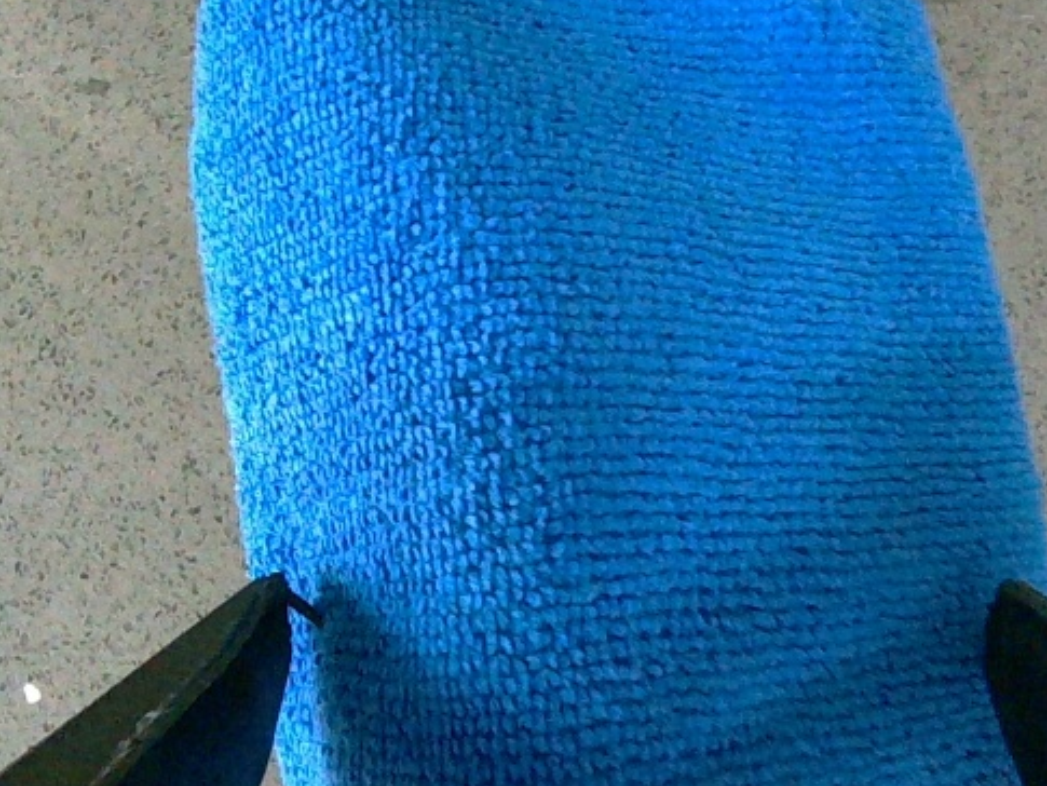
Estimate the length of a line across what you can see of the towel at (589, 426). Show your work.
True span ≈ 10.3 cm
Opposite edges: (234, 459), (1017, 387)
Span in the image = √((1017 - 234)² + (459 - 387)²) = 786 px
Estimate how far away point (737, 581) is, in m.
0.093
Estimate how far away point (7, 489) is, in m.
0.276
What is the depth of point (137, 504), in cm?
26.8
